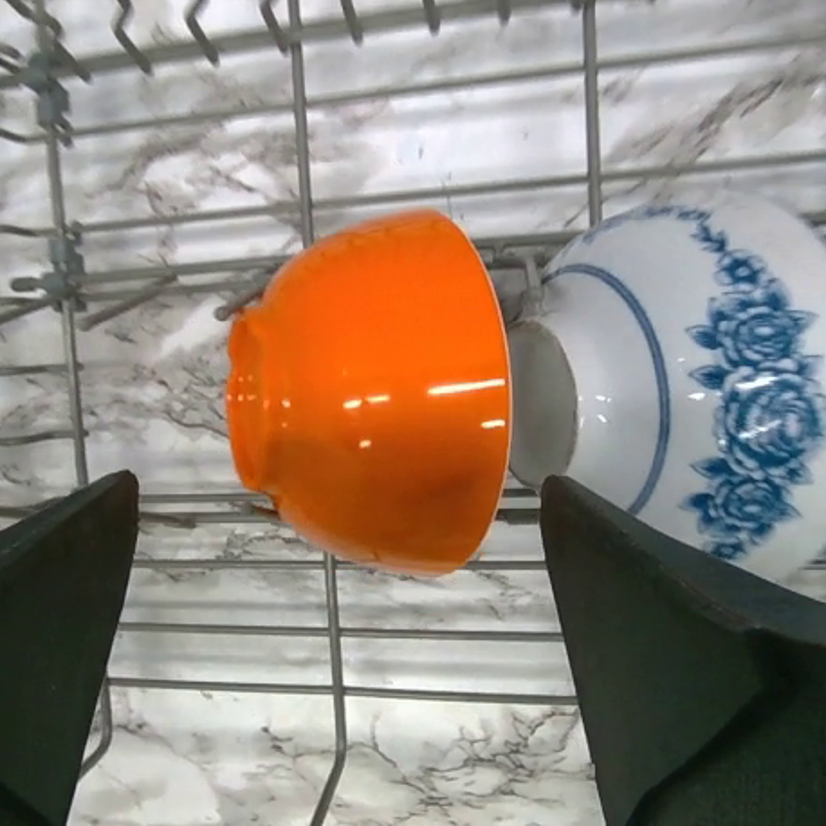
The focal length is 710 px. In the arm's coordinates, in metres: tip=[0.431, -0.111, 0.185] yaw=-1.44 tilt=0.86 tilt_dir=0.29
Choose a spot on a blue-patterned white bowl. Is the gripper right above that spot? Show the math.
Blue-patterned white bowl: at (698, 379)
Spot straight below the gripper: (369, 470)
Gap right in the image ≈ 0.080 m
Gap up in the image ≈ 0.024 m
Image right, in the arm's axes = (cos(yaw), sin(yaw)) = (cos(-1.44), sin(-1.44)) = (0.130, -0.991)
Image up, in the arm's axes = (-sin(yaw), cos(yaw)) = (0.991, 0.130)
Move = gap right × image right + gap up × image up = 0.080 × (0.130, -0.991) + 0.024 × (0.991, 0.130) = (0.034, -0.076) m
Target = tip + move = (0.431, -0.111) + (0.034, -0.076) = (0.465, -0.187) m
Distance to move = √(0.034² + (-0.076)²) = 0.083 m
Lined up (within 0.02 m)? 0.083 ≥ 0.02, so no
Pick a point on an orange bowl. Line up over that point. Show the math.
Orange bowl: at (370, 397)
Spot straight below the gripper: (369, 470)
Gap right in the image ≈ 0.001 m
Gap up in the image ≈ 0.019 m
Image right, in the arm's axes = (cos(yaw), sin(yaw)) = (cos(-1.44), sin(-1.44)) = (0.130, -0.991)
Image up, in the arm's axes = (-sin(yaw), cos(yaw)) = (0.991, 0.130)
Move = gap right × image right + gap up × image up = 0.001 × (0.130, -0.991) + 0.019 × (0.991, 0.130) = (0.019, 0.001) m
Target = tip + move = (0.431, -0.111) + (0.019, 0.001) = (0.450, -0.110) m
Distance to move = √(0.019² + 0.001²) = 0.019 m
Lined up already (within 0.02 m)? 0.019 < 0.02, so yes
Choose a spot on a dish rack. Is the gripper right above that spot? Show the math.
Dish rack: at (78, 289)
Spot straight below the gripper: (369, 470)
Gap right in the image ≈ -0.141 m
Gap up in the image ≈ 0.063 m
Image right, in the arm's axes = (cos(yaw), sin(yaw)) = (cos(-1.44), sin(-1.44)) = (0.130, -0.991)
Image up, in the arm's axes = (-sin(yaw), cos(yaw)) = (0.991, 0.130)
Move = gap right × image right + gap up × image up = -0.141 × (0.130, -0.991) + 0.063 × (0.991, 0.130) = (0.044, 0.148) m
Target = tip + move = (0.431, -0.111) + (0.044, 0.148) = (0.475, 0.037) m
Distance to move = √(0.044² + 0.148²) = 0.154 m
Lined up (within 0.02 m)? 0.154 ≥ 0.02, so no
